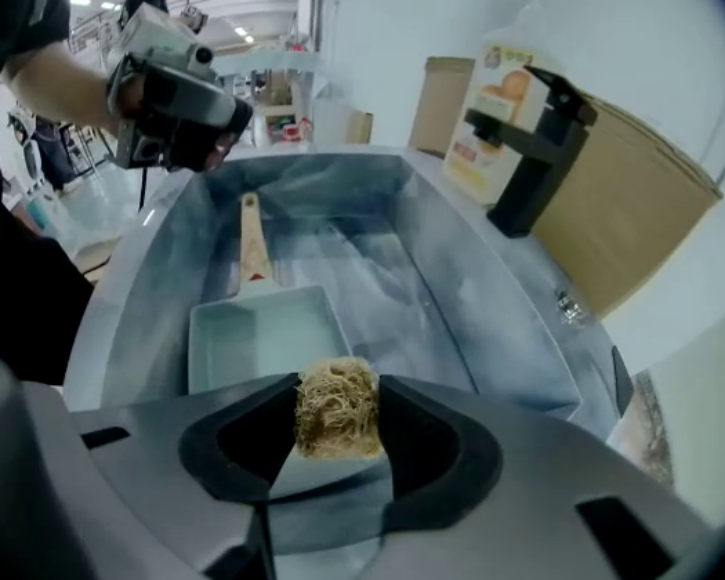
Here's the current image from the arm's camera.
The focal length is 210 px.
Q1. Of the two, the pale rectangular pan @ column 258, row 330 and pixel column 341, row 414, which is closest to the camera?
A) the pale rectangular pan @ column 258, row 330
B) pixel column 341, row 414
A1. B) pixel column 341, row 414

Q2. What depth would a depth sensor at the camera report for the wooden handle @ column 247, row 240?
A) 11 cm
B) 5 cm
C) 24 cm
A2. C) 24 cm

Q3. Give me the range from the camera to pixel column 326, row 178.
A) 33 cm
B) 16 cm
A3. A) 33 cm

